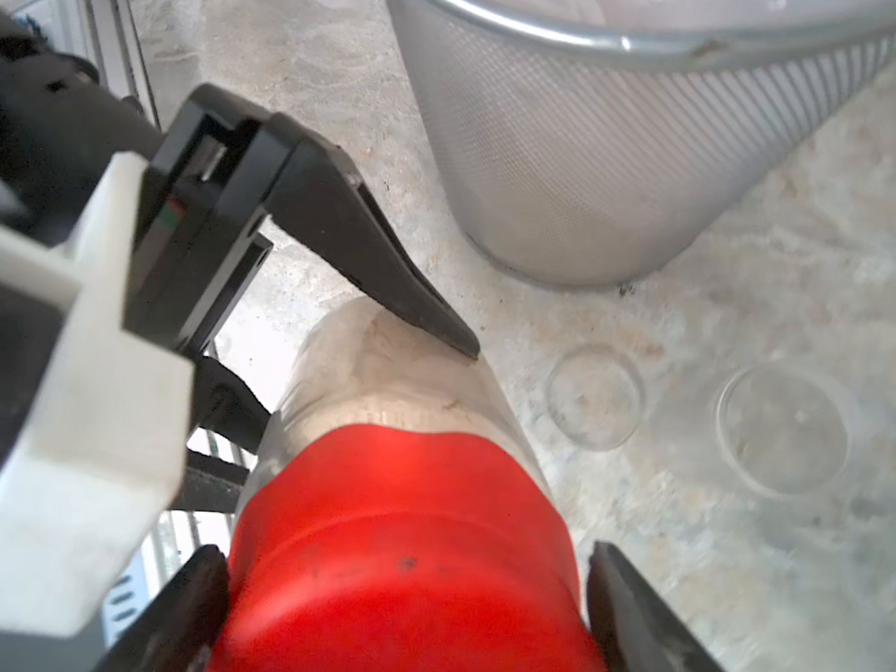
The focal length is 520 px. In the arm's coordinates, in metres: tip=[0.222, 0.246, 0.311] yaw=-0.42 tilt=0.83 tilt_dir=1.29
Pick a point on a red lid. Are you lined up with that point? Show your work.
Red lid: at (404, 567)
Spot straight below the gripper: (398, 569)
Error right in the image ≈ 0.004 m
Error up in the image ≈ 0.003 m
Image right, in the arm's axes = (cos(yaw), sin(yaw)) = (cos(-0.42), sin(-0.42)) = (0.913, -0.408)
Image up, in the arm's axes = (-sin(yaw), cos(yaw)) = (0.408, 0.913)
Move = error right × image right + error up × image up = 0.004 × (0.913, -0.408) + 0.003 × (0.408, 0.913) = (0.005, 0.001) m
New position = tip + move = (0.222, 0.246) + (0.005, 0.001) = (0.227, 0.247) m
Length of the move = √(0.005² + 0.001²) = 0.005 m
Lined up (within 0.02 m)? 0.005 < 0.02, so yes
